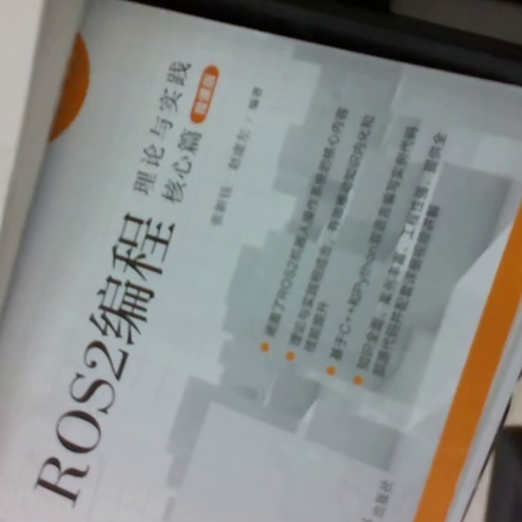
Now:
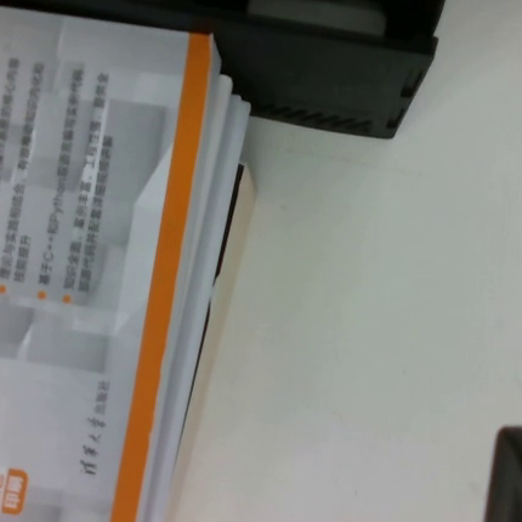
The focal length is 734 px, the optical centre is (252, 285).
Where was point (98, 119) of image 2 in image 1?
[426, 185]
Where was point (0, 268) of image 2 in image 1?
[292, 334]
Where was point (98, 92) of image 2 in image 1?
[432, 154]
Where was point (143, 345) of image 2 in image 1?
[439, 451]
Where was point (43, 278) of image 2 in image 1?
[335, 352]
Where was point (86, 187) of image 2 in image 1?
[400, 259]
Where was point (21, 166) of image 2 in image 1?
[331, 227]
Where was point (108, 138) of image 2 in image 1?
[434, 208]
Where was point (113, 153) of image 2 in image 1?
[437, 225]
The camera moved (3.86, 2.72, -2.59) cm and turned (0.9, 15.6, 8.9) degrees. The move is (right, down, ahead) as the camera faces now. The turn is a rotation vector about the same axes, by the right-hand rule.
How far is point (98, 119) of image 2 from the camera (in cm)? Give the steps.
Match in image 1: (426, 185)
Lens distortion: small
With the camera's turn undone = (426, 185) rotated by (-0.9, -15.6, -8.9) degrees = (207, 189)
Shift in x = 207 - 98 = 109 px
Pixels from centre = 207 - 252 = -45 px
Depth = (focal length * move right - pixels from centre * move ahead) / shift = (734 * 3.86 - (-45) * (-2.59)) / 109 = (2833.24 - 116.55) / 109 = 2716.69 / 109 = 24.9 cm
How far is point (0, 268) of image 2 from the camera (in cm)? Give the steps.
Match in image 1: (292, 334)
Lens distortion: small
With the camera's turn undone = (292, 334) rotated by (-0.9, -15.6, -8.9) degrees = (99, 356)
Shift in x = 99 - 0 = 99 px
Pixels from centre = 99 - 252 = -153 px
Depth = (focal length * move right - pixels from centre * move ahead) / shift = (734 * 3.86 - (-153) * (-2.59)) / 99 = (2833.24 - 396.27) / 99 = 2436.97 / 99 = 24.6 cm
